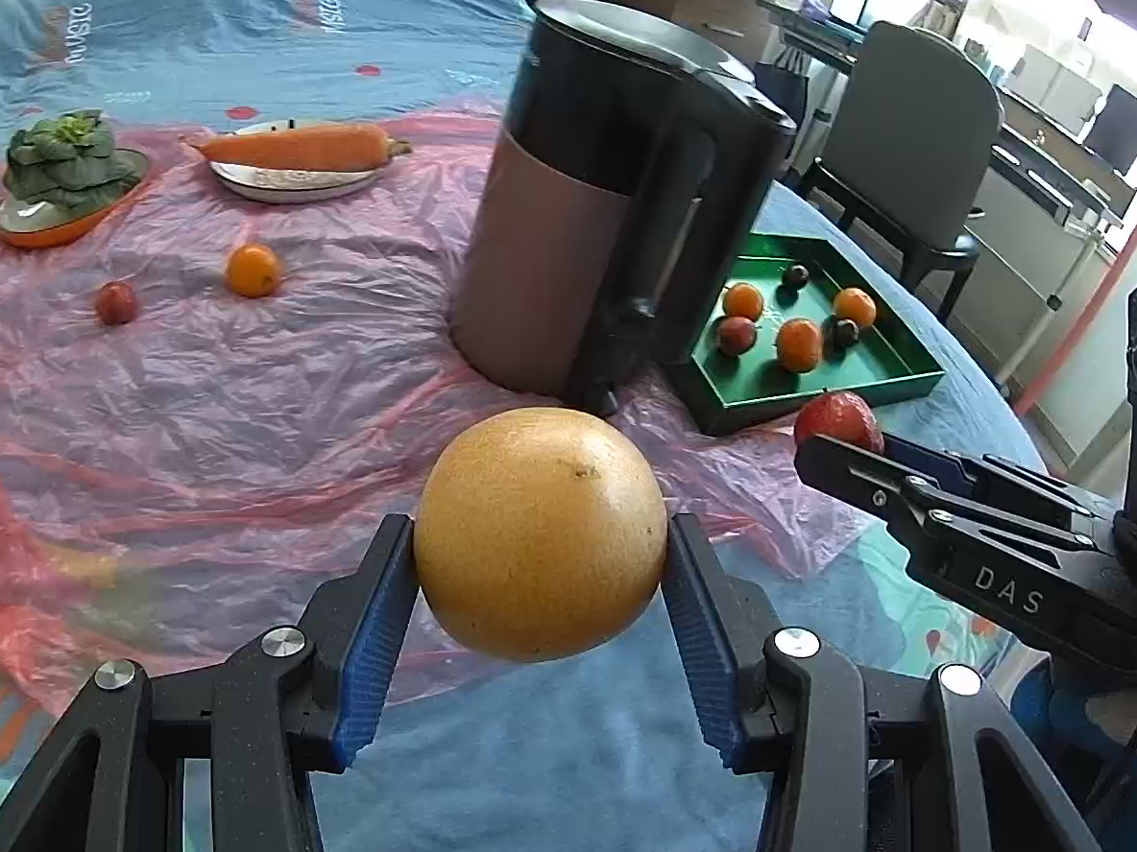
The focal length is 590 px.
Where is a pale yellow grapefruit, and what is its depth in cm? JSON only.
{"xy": [540, 524], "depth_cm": 9.6}
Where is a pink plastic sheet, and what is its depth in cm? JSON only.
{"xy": [64, 489], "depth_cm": 24.7}
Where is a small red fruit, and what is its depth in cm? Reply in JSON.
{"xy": [838, 415], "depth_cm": 19.1}
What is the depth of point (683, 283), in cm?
27.4
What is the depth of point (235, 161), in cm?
48.7
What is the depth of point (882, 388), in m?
0.44
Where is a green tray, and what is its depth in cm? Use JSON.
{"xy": [903, 359], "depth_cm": 52.5}
